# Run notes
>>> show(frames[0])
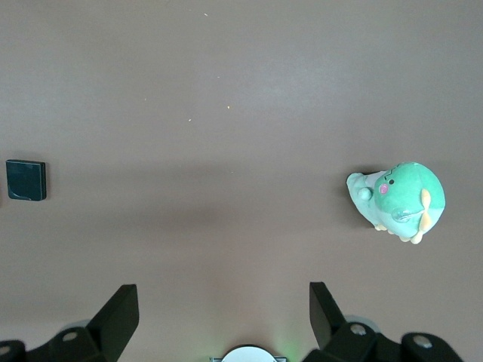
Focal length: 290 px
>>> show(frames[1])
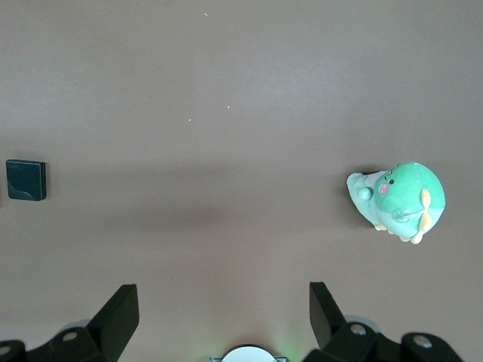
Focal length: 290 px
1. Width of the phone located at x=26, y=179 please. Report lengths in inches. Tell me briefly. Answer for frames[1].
Maybe 3.1 in.
